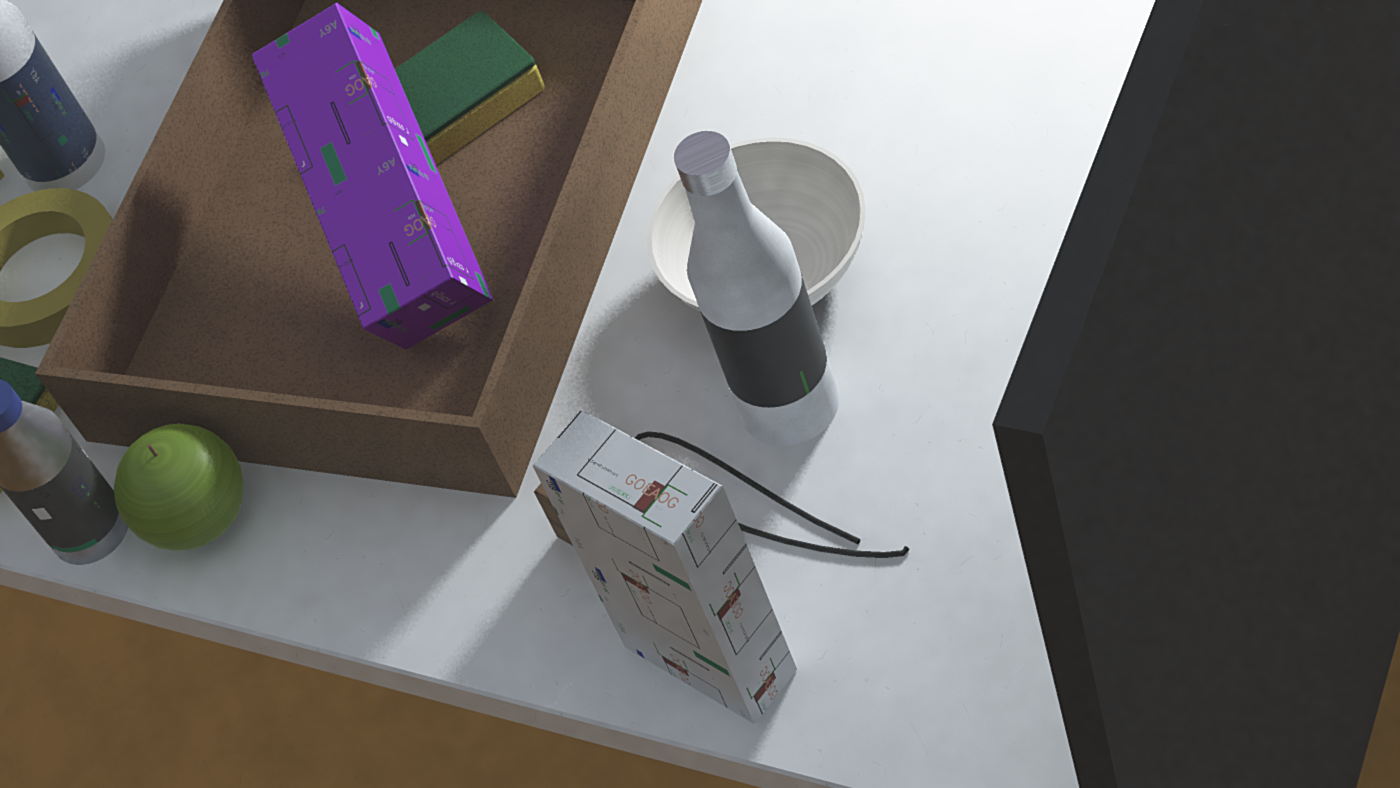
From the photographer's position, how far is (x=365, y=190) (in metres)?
1.55

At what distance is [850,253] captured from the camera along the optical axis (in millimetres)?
1488

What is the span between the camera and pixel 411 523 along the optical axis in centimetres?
150.7

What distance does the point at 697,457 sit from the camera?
1487 millimetres

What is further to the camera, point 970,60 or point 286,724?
point 286,724

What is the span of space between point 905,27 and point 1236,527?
1.521 feet

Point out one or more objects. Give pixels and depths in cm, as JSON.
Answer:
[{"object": "box", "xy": [371, 178], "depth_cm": 154.6}]

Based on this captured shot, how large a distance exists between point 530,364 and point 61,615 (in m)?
1.05

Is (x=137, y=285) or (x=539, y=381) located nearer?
(x=539, y=381)

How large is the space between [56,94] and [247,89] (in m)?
0.13

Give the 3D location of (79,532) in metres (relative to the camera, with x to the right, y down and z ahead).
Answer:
(-0.373, 0.083, 1.520)

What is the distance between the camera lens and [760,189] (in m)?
1.57

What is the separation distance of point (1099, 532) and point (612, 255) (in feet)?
1.95

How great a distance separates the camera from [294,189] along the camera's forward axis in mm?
1684

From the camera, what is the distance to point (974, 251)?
60.16 inches

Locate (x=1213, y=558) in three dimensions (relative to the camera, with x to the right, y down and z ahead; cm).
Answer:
(26.3, 8.4, 129.4)

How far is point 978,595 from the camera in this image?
1391 mm

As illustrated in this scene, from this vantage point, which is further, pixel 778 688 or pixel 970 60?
pixel 970 60
